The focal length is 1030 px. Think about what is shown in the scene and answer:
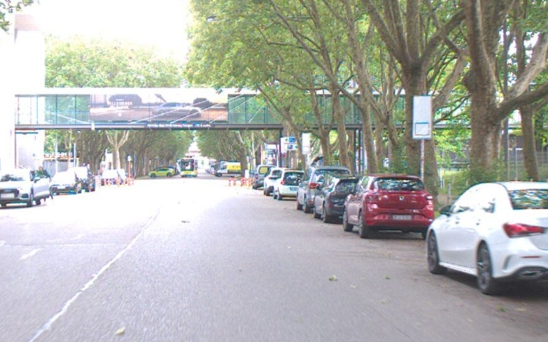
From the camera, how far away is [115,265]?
1650 centimetres

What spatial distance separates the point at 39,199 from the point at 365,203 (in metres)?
23.4

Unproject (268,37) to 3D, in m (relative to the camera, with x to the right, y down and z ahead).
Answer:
(-0.32, -7.10, 57.13)

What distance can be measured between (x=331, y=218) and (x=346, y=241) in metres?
8.07

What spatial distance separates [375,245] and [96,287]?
32.7ft

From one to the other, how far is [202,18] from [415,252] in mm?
33302

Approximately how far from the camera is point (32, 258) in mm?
18035

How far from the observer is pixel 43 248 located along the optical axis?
67.8ft

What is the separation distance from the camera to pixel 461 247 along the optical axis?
586 inches

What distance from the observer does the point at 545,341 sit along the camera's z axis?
387 inches

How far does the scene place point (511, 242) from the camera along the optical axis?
13.1 metres

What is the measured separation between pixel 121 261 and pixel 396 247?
6.70 metres

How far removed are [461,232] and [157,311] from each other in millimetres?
5487

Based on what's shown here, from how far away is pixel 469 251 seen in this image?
1454 centimetres

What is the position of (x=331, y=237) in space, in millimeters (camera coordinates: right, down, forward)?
(1379, 1519, 24607)

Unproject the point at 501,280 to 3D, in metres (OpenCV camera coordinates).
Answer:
(2.93, 1.34, 13.36)

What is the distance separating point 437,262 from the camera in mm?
16353

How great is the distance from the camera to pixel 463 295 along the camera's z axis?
1339 cm
